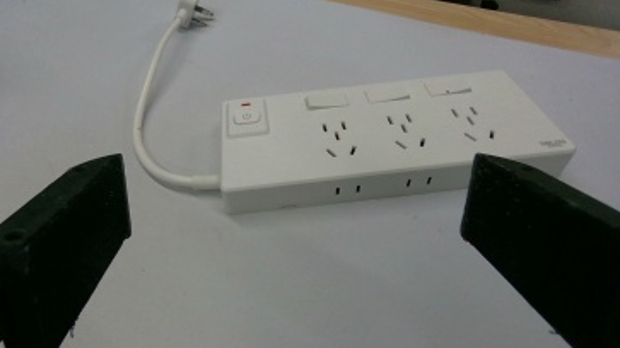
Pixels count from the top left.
How long is the power strip physically, in inches? Number only.
8.3
Which is the more faraway one, the power strip or the plug?
plug
